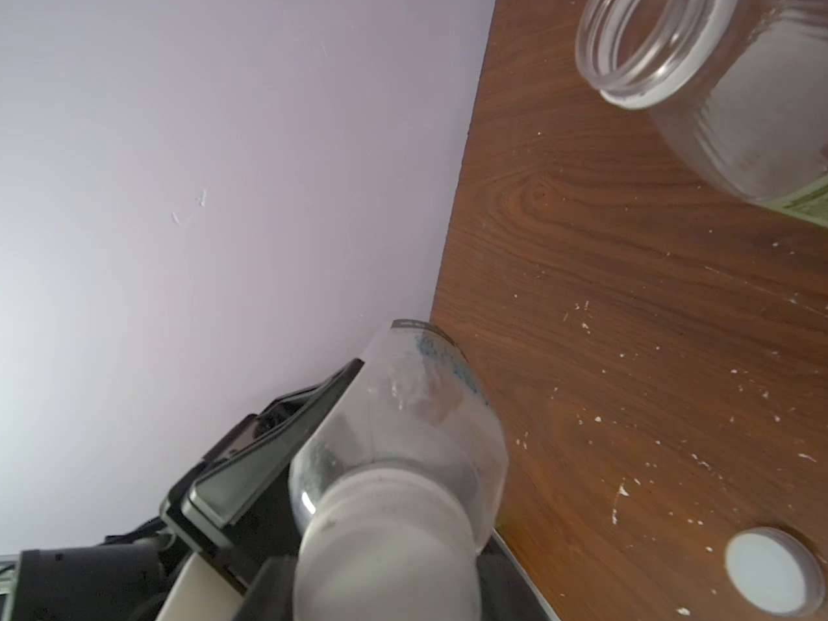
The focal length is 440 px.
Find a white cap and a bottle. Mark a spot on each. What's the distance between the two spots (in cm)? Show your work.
White cap: pixel (386, 582), depth ≈ 8.4 cm
Bottle: pixel (789, 60), depth ≈ 12.2 cm
Difference in the image plane ≈ 16.3 cm
Depth difference = 12.2 − 8.4 = 3.8 cm
Straight-line distance = √(difference in the image plane² + depth difference²) = √(16.3² + 3.8²) = 16.7 cm
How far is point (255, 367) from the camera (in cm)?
63.2
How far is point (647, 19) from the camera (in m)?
0.127
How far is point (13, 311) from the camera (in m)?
0.519
